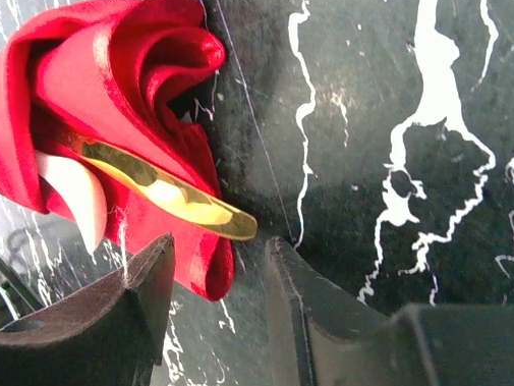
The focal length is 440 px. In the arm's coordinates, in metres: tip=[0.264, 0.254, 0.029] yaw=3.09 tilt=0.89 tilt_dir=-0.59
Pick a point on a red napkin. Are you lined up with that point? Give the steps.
Red napkin: pixel (94, 66)
Going straight down, the gripper lands at: (226, 241)
Offset right in the picture ≈ -0.026 m
Offset up in the picture ≈ 0.059 m
Picture right, in the arm's axes = (cos(yaw), sin(yaw)) = (cos(3.09), sin(3.09)) = (-0.999, 0.052)
Picture up, in the arm's axes = (-sin(yaw), cos(yaw)) = (-0.052, -0.999)
Move = offset right * picture right + offset up * picture up = -0.026 * (-0.999, 0.052) + 0.059 * (-0.052, -0.999) = (0.023, -0.060) m
Target = tip + move = (0.264, 0.254) + (0.023, -0.060) = (0.287, 0.194) m
Length of the move = sqrt(0.023^2 + (-0.060)^2) = 0.064 m
Lined up (within 0.02 m)? 0.064 >= 0.02, so no
